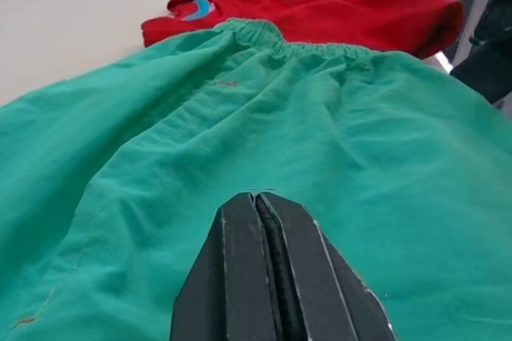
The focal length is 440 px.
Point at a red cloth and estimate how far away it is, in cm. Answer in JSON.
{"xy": [317, 4], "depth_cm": 36.6}
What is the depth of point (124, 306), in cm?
10.2
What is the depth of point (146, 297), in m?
0.107
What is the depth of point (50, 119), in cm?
17.3
